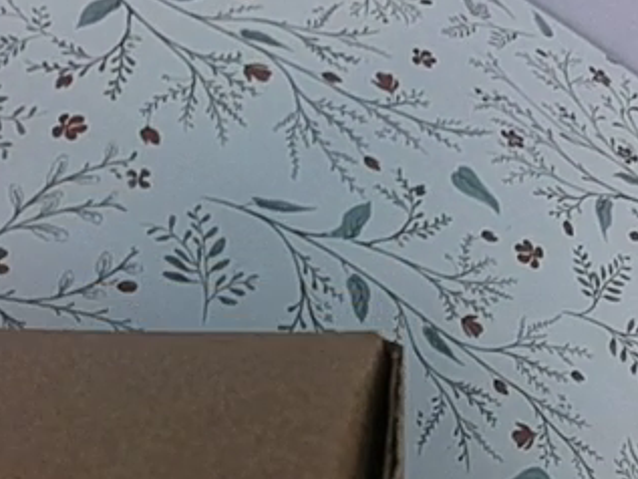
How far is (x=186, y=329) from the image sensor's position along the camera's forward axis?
27.0 cm

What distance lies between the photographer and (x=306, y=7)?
1.331 ft

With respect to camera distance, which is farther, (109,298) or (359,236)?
(359,236)

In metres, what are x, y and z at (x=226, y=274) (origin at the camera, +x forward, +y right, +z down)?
(0.289, -0.039, 0.015)

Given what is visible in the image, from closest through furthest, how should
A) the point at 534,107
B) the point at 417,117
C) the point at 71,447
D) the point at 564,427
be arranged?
the point at 71,447
the point at 564,427
the point at 417,117
the point at 534,107

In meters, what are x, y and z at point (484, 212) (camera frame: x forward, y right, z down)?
(0.349, 0.085, -0.014)

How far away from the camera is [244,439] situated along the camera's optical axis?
73 millimetres

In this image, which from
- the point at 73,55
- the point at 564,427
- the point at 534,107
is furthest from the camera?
the point at 534,107

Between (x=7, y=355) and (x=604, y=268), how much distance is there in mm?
322

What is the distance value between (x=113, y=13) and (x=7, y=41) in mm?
62

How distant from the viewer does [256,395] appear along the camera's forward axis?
0.084m

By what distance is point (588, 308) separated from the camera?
332mm

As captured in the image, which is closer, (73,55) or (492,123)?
(73,55)

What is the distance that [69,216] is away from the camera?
0.284 m

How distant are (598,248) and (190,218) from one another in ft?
0.718

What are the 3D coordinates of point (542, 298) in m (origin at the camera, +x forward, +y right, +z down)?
(0.327, 0.111, 0.029)

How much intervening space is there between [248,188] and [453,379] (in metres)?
0.127

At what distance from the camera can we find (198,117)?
0.333 metres

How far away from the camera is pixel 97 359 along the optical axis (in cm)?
9.8

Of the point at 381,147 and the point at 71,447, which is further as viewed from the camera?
the point at 381,147

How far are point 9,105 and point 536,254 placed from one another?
274 millimetres

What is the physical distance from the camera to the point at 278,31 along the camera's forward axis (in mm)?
386

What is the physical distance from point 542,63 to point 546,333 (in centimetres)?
21.2
